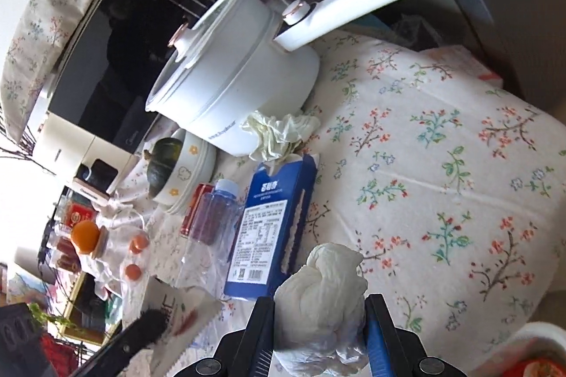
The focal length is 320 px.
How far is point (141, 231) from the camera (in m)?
0.701
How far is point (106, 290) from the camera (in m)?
1.021
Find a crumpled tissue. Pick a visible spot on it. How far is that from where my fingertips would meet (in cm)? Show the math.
Where the fingertips would meet: pixel (322, 304), depth ≈ 12.9 cm
Crumpled tissue: pixel (324, 297), depth ≈ 10.3 cm
Forward = object depth − fingertip depth = 10.3 − 12.9 = -2.6 cm
Right of the fingertips ≈ 0.0 cm
Down from the fingertips ≈ -1.0 cm
Straight-line distance = √(forward² + right² + down²) = √((-2.6)² + 0.0² + (-1.0)²) = 2.8 cm
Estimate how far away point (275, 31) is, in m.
0.371
